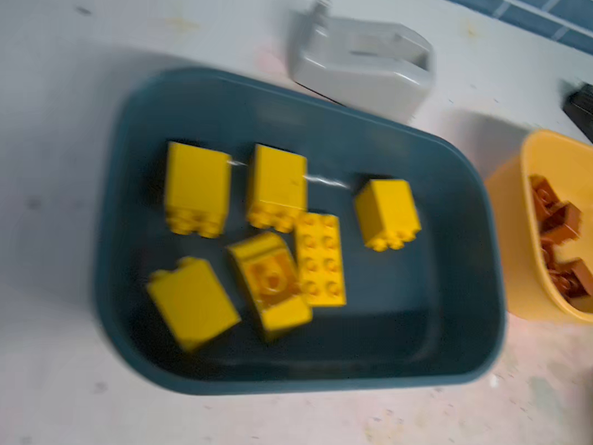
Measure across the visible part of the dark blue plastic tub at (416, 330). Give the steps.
Actual size ≈ 24.4 cm
Opposite edges: (100, 233), (493, 226)
Apparent size = √((493 - 100)² + (233 - 226)²) = 393 px
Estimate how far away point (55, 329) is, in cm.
19.8
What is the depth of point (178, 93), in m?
0.21
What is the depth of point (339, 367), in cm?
26.0
